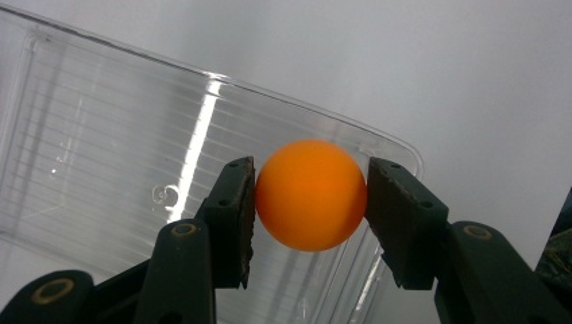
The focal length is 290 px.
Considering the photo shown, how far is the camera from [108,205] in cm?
21.2

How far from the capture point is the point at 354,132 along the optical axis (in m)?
0.192

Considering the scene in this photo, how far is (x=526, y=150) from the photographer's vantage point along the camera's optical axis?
0.183 metres

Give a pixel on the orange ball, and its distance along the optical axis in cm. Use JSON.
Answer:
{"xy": [312, 195], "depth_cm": 7.8}

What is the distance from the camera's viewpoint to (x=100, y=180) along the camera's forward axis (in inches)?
8.28

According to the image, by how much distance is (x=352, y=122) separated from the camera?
0.192 m

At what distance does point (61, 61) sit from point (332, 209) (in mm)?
229

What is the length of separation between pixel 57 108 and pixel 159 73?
0.081m

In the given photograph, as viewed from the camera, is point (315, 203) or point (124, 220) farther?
point (124, 220)

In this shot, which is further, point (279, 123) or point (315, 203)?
point (279, 123)

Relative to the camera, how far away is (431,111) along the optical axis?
0.187m

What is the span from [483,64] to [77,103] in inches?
10.76

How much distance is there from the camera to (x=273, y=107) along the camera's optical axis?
19.6cm

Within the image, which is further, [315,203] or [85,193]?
[85,193]

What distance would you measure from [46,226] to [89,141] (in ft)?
0.247

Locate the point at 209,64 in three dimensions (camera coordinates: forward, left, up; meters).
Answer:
(0.197, 0.052, 0.066)

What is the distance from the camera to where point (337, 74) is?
0.190 m

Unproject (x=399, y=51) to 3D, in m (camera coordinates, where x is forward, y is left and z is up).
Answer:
(0.185, -0.072, 0.070)
